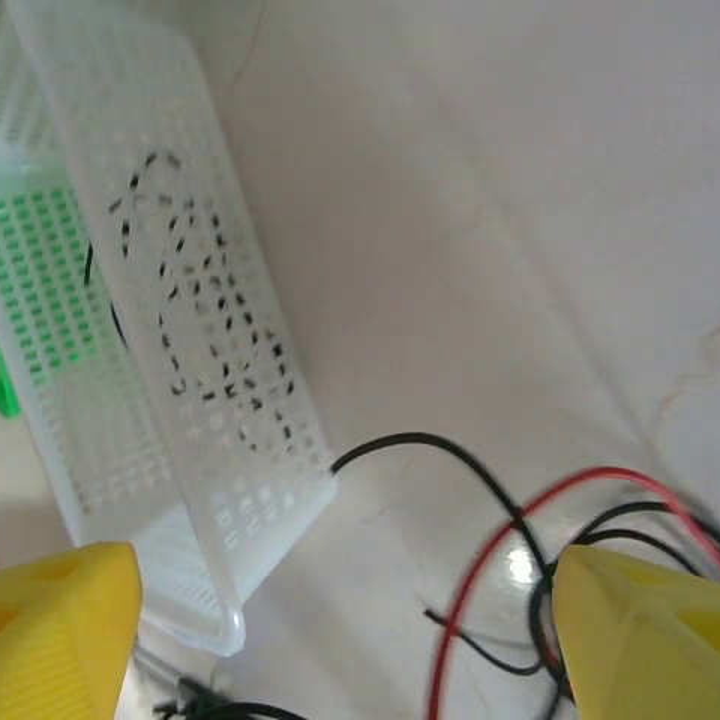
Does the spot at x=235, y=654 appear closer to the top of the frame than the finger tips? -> no
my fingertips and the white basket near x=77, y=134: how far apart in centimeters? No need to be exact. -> about 22 centimetres
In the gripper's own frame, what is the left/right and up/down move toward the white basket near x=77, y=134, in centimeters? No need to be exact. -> left by 11 centimetres and up by 5 centimetres
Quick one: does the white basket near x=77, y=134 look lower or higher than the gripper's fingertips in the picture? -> higher
